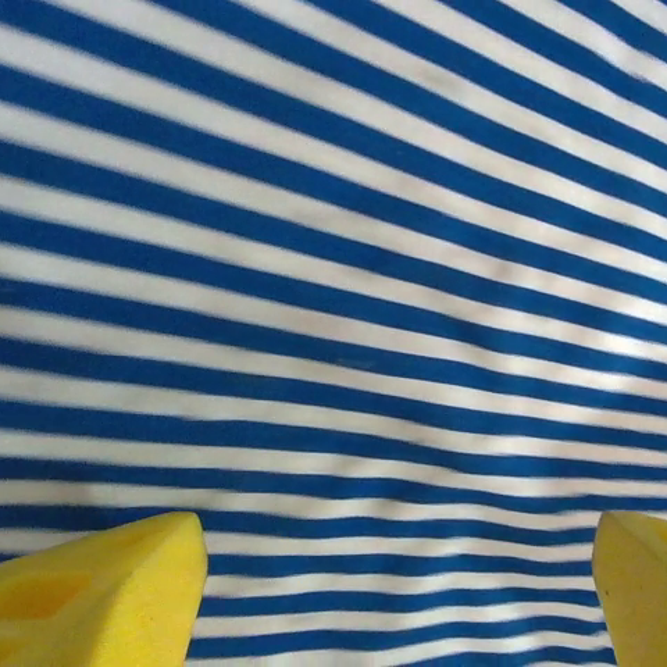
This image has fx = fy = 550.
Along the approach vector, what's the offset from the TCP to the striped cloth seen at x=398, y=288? roughly 3.0 centimeters
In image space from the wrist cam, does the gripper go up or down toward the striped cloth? up
